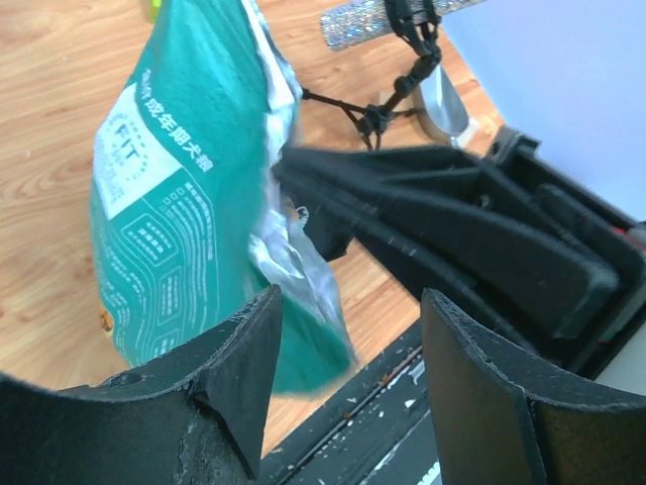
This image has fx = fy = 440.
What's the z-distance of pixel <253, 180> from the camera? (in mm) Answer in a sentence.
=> The distance from the camera to pixel <253, 180> is 193 mm.
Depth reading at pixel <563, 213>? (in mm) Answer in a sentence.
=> In this image, the depth of pixel <563, 213> is roughly 137 mm.
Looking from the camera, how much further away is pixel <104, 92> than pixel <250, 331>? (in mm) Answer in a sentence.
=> Pixel <104, 92> is farther from the camera than pixel <250, 331> by 423 mm.
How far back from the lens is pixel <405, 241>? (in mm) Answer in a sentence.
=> In this image, the depth of pixel <405, 241> is roughly 153 mm.
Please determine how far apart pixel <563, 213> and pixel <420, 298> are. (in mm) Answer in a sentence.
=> The real-world distance between pixel <563, 213> and pixel <420, 298> is approximately 56 mm.
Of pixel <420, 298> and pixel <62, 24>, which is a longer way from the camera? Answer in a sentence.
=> Comparing how far pixel <420, 298> and pixel <62, 24> are from the camera, the farther is pixel <62, 24>.
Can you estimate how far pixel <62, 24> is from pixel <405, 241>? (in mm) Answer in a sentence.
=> From pixel <405, 241> to pixel <62, 24> it is 564 mm.
